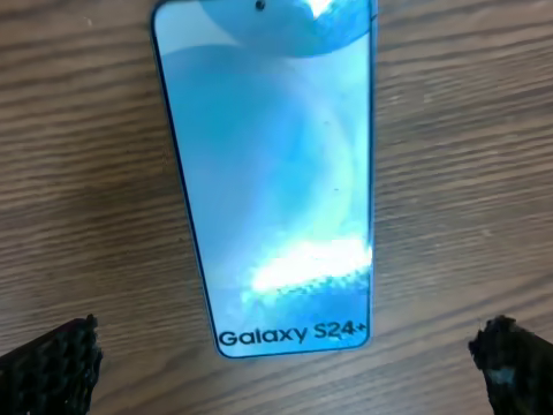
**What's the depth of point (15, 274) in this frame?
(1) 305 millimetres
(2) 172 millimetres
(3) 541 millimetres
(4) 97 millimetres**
2

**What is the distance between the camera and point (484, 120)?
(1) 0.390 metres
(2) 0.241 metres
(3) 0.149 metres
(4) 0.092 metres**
3

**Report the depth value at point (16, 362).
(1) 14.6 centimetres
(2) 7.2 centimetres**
2

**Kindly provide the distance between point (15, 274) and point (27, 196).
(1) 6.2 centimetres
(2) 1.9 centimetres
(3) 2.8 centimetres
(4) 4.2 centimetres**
4

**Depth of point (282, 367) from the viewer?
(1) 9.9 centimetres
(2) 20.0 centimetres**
2

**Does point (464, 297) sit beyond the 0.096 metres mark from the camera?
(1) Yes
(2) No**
1

